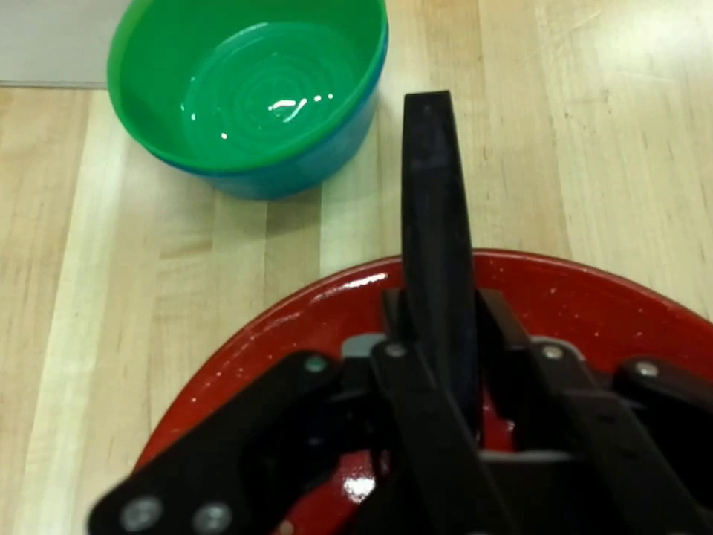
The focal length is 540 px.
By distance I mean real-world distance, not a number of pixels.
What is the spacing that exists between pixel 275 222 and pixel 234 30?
0.102 m

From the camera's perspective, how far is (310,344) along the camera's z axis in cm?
21.8

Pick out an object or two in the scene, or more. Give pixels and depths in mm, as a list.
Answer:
- round green plastic bowl [271,81]: 266 mm

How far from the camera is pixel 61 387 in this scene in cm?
24.9

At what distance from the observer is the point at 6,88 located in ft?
1.035

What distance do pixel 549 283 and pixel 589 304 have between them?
0.052ft

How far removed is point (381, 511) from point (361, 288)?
0.458 ft

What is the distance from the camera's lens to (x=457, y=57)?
26.7 centimetres

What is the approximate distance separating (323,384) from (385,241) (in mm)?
138

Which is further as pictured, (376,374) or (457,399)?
(457,399)

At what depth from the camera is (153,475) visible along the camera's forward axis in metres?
0.085

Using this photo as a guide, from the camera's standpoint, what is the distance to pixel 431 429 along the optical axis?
0.302 feet

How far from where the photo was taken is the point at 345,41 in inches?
10.24

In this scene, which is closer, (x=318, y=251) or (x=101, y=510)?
(x=101, y=510)

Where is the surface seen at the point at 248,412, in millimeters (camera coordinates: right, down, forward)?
(-20, 27, 101)

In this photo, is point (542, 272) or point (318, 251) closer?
point (542, 272)

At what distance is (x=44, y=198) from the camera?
28.5cm

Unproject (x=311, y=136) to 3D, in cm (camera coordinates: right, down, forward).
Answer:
(-1.7, -5.0, 20.5)
